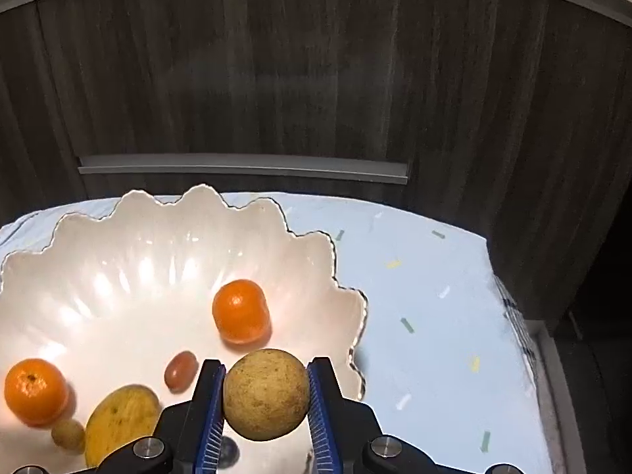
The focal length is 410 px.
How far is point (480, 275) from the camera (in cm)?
32.6
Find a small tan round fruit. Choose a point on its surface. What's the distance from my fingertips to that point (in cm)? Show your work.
Where the fingertips would meet: pixel (269, 377), depth ≈ 12.9 cm
Small tan round fruit: pixel (267, 385), depth ≈ 10.5 cm
Ahead = object depth - fingertip depth = 10.5 - 12.9 = -2.4 cm
Right of the fingertips ≈ -0.1 cm
Down from the fingertips ≈ -0.4 cm
Straight-line distance = √(ahead² + right² + down²) = √((-2.4)² + (-0.1)² + (-0.4)²) = 2.4 cm
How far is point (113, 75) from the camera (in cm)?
56.4
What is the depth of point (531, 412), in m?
0.225
